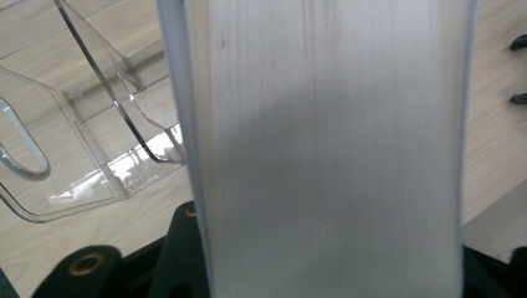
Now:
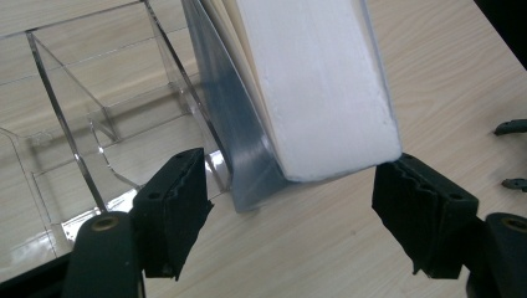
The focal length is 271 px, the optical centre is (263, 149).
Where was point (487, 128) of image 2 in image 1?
[503, 43]
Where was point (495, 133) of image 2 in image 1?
[511, 48]
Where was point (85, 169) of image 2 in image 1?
[124, 113]
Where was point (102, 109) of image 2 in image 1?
[123, 60]
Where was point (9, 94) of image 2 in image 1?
[37, 52]
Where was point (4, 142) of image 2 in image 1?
[45, 96]
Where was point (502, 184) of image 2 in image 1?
[511, 100]
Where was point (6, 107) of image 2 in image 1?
[38, 64]
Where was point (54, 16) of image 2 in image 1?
out of view
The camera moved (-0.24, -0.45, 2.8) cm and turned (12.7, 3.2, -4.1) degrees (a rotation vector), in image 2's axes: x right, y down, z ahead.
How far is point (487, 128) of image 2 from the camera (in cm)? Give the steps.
Same point in image 1: (503, 43)
Lens distortion: small
With the camera's turn undone = (503, 43) rotated by (-12.7, -3.2, 4.1) degrees = (470, 126)
Disparity in x = 470 - 487 = -17 px
Pixels from centre = 470 - 263 = 207 px
Depth = (focal length · move right - pixels from centre · move ahead) / disparity = (271 · (-0.24) - 207 · 2.8) / (-17) = (-65.04 - 579.6) / (-17) = -644.64 / (-17) = 37.9 cm
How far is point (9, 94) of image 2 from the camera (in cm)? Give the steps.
Same point in image 1: (37, 52)
Lens distortion: small
With the camera's turn undone = (37, 52) rotated by (-12.7, -3.2, 4.1) degrees = (30, 97)
Disparity in x = 30 - 9 = 21 px
Pixels from centre = 30 - 263 = -233 px
Depth = (focal length · move right - pixels from centre · move ahead) / disparity = (271 · (-0.24) - (-233) · 2.8) / 21 = (-65.04 - (-652.4)) / 21 = 587.36 / 21 = 28.0 cm
